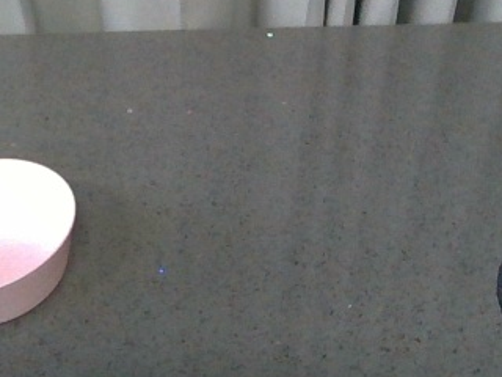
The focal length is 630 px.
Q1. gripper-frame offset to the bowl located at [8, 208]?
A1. Left 0.135 m, down 0.200 m, forward 0.271 m

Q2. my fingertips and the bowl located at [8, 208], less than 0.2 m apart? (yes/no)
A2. No

